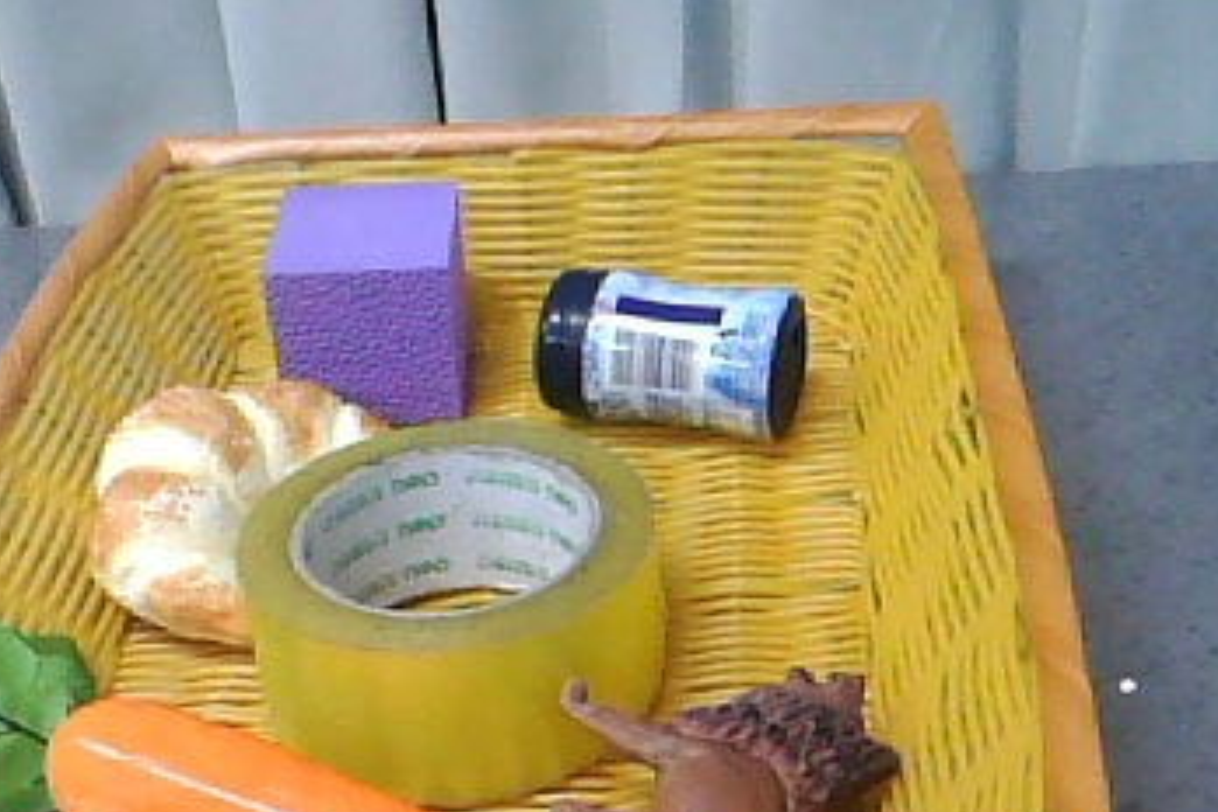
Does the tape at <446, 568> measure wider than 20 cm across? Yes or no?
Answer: no
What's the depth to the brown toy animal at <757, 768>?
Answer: 39.4 cm
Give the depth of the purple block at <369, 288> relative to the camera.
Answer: 54.2 cm
